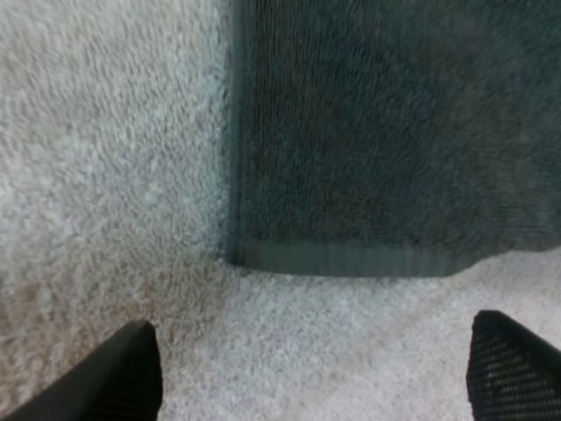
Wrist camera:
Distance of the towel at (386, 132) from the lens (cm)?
Around 21.2 cm
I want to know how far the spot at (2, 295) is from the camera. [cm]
Around 14.7 cm
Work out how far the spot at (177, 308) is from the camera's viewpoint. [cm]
Around 17.2 cm
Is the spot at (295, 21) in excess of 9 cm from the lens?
Yes
